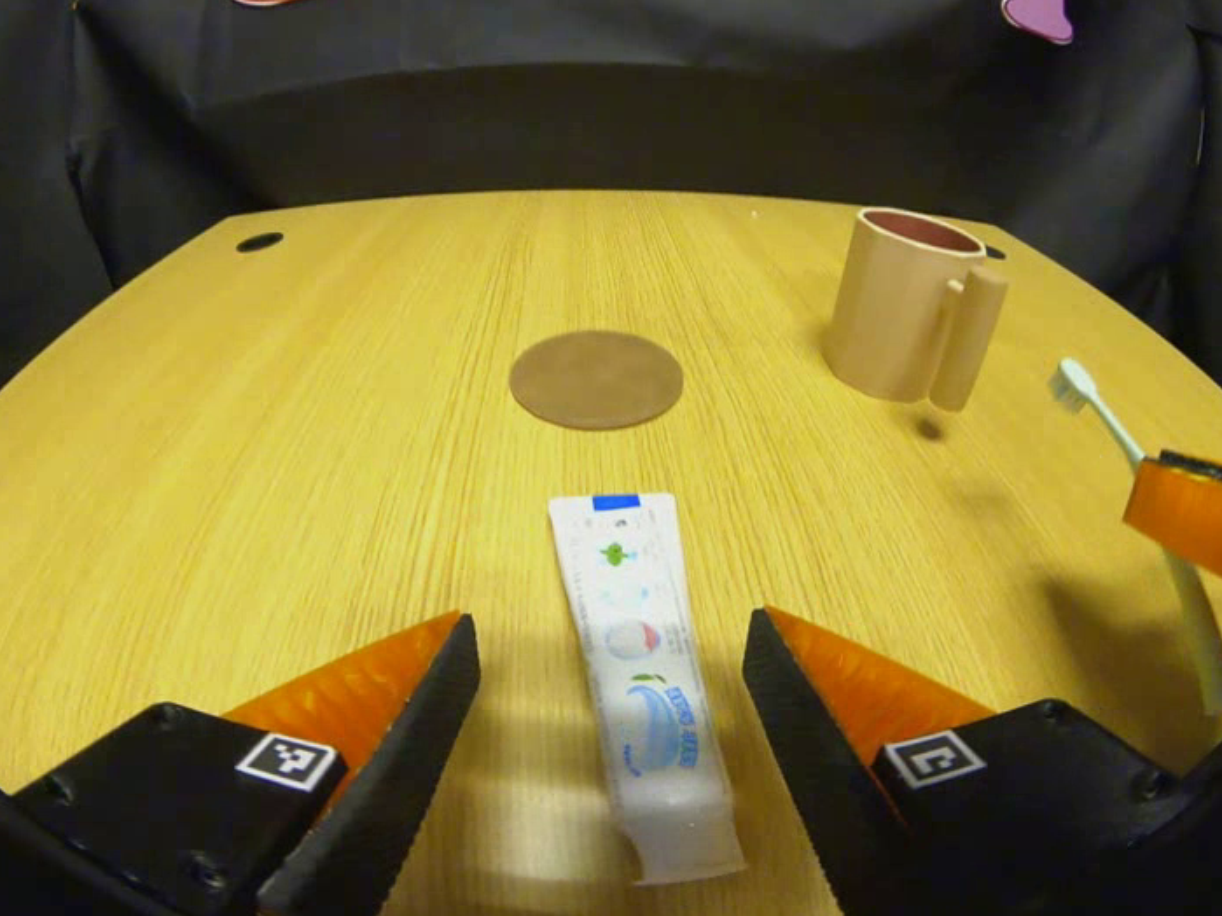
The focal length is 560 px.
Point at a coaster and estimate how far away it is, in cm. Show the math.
Pixel: (595, 380)
Opposite edges: (509, 380), (684, 380)
Size in the image = 684 − 509 = 175 px
True size ≈ 9.6 cm
Depth = focal length × true size ÷ size in the image = 560 × 9.6 ÷ 175 = 30.7 cm
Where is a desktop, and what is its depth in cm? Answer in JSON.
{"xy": [240, 458], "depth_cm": 23.7}
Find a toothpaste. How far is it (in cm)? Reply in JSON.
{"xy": [642, 682], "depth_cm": 14.8}
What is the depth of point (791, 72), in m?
0.509
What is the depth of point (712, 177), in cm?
60.8
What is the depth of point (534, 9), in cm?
45.8
